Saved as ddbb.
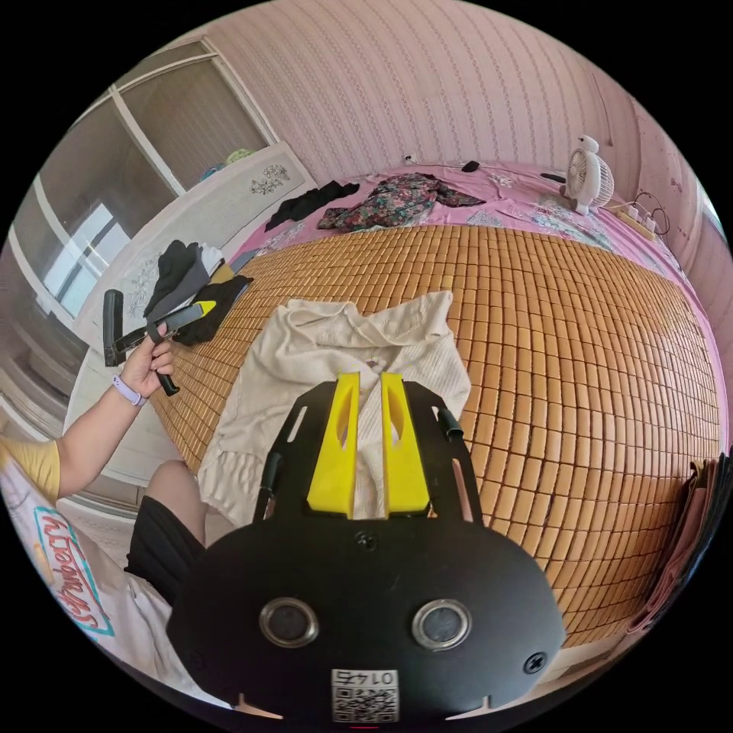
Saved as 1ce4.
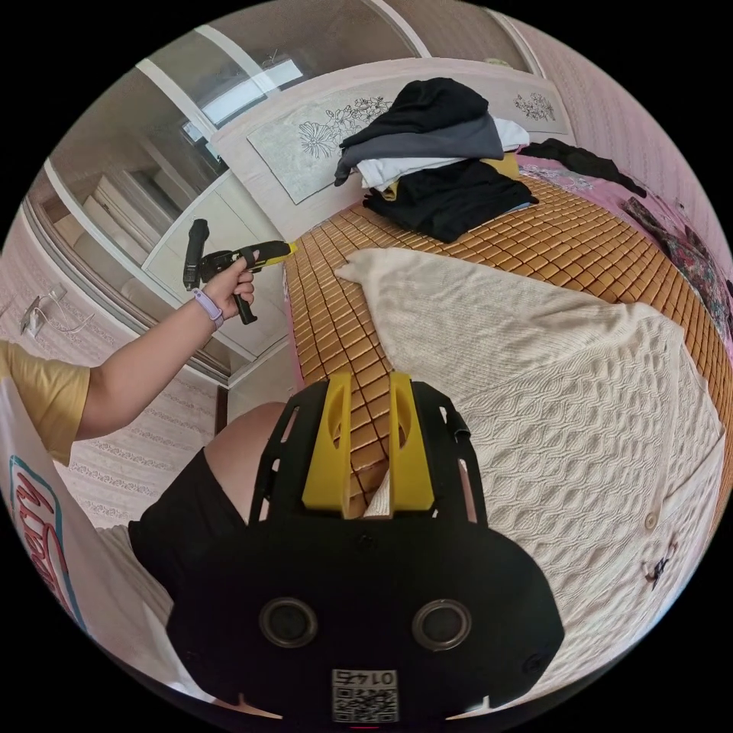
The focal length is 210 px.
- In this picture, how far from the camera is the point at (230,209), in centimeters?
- Approximately 62.3 cm
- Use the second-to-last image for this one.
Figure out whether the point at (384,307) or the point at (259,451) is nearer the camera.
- The point at (259,451)
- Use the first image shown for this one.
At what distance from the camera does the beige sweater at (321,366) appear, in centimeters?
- Approximately 36.2 cm
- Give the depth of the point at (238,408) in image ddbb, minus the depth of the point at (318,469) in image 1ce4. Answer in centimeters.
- 31.8 cm
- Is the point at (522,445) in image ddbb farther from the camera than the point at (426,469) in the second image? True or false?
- True
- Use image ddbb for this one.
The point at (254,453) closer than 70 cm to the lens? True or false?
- True
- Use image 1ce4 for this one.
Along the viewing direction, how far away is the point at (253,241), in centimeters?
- Approximately 77.5 cm
